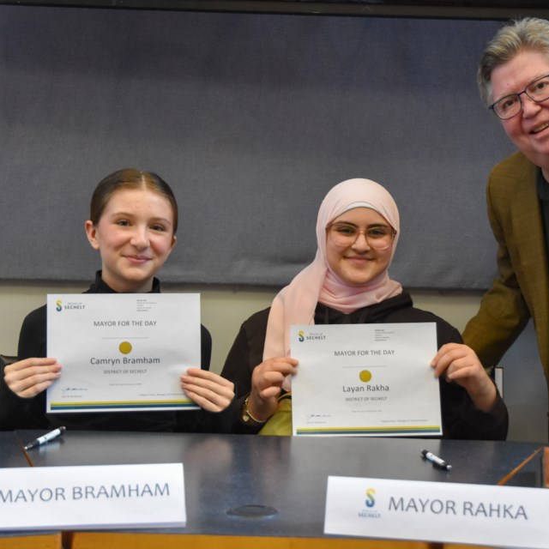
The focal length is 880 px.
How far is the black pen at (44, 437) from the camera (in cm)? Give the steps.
Opposite edges: (24, 450), (65, 428)
Real size across the view ~ 10.3 cm
Apparent size = sqrt((65 - 24)**2 + (450 - 428)**2) = 47 px
Depth = focal length * real size / apparent size = 880 * 10.3 / 47 = 192.9 cm
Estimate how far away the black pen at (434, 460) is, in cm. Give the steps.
Opposite edges: (421, 451), (450, 470)
Real size across the view ~ 7.2 cm
Apparent size = sqrt((450 - 421)**2 + (470 - 451)**2) = 35 px
Depth = focal length * real size / apparent size = 880 * 7.2 / 35 = 181.0 cm
